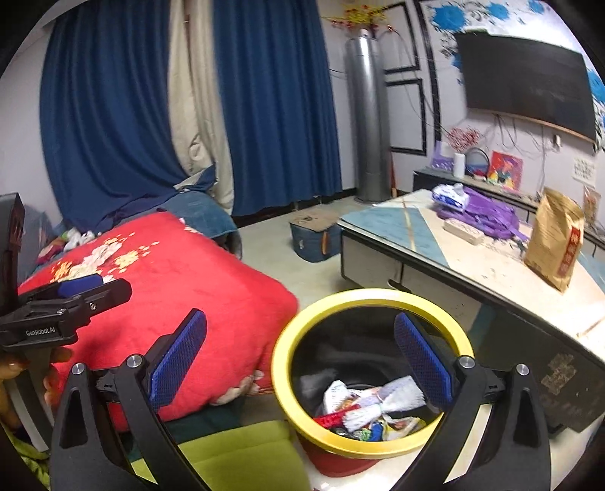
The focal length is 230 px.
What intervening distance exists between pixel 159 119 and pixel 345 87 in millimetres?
1848

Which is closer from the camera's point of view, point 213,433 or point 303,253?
point 213,433

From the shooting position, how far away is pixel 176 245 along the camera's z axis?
45.3 centimetres

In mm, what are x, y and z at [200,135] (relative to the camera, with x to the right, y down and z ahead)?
(-766, -868, 1508)

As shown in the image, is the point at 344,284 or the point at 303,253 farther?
the point at 303,253

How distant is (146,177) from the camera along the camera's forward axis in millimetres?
1471

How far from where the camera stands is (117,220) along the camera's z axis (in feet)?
3.917

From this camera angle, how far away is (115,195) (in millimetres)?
1270

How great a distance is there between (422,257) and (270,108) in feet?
5.840

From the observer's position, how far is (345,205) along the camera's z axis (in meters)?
2.332

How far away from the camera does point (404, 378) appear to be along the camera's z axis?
0.353 meters

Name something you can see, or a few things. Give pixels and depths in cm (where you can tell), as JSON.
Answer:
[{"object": "low coffee table", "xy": [473, 264], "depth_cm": 52.3}, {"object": "brown paper bag", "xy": [554, 238]}, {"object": "green cushion", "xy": [242, 450]}, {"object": "blue box", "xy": [314, 236], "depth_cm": 135.4}, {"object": "purple bag", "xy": [488, 215], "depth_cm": 68.2}, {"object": "white foam net", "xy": [382, 402]}]

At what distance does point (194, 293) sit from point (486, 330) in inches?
27.51

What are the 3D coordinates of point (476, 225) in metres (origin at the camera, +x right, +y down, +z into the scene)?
(0.647, -0.083, 0.673)

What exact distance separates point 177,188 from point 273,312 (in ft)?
5.238

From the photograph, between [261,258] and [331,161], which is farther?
[331,161]

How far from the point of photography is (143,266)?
0.394m

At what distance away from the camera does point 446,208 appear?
0.823 metres
